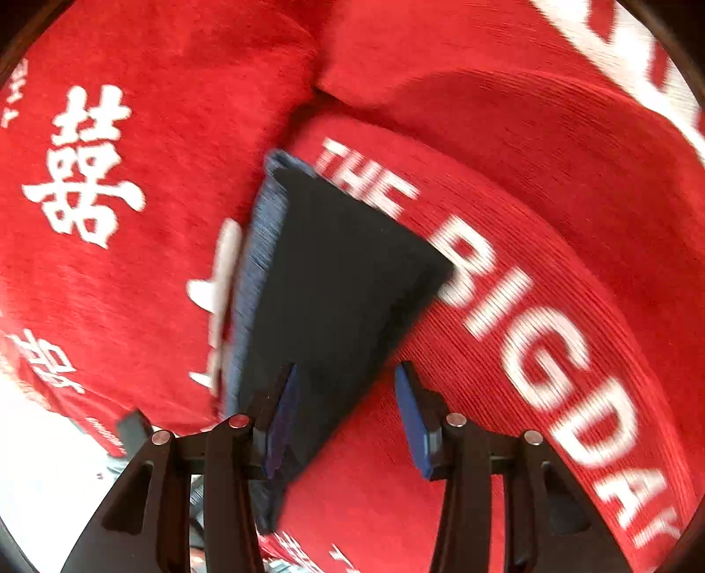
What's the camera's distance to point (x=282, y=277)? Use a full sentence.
From the lens, point (x=282, y=277) is about 7.5 inches away.

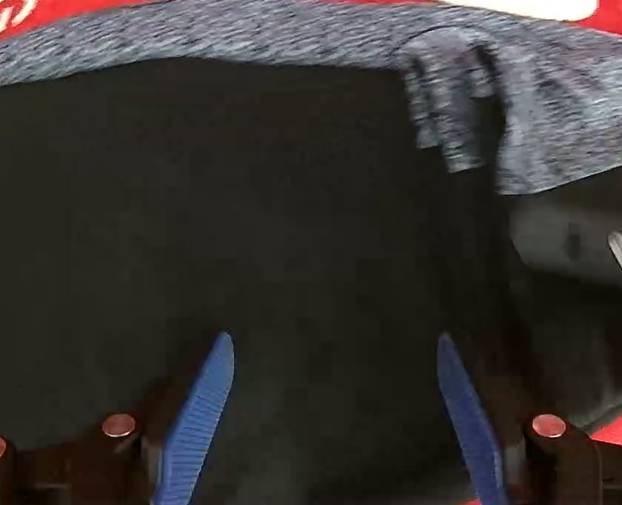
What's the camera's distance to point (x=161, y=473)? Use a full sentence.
From the lens, point (x=161, y=473) is about 2.8 inches away.

